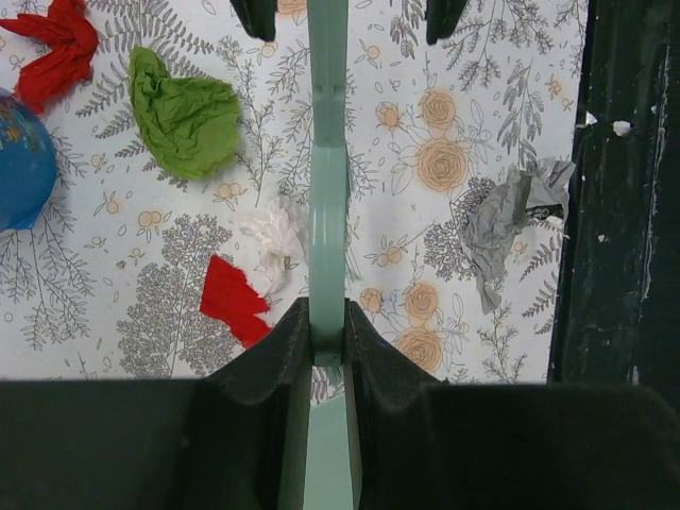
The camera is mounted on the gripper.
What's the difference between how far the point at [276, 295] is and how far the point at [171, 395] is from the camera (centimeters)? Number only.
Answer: 27.9
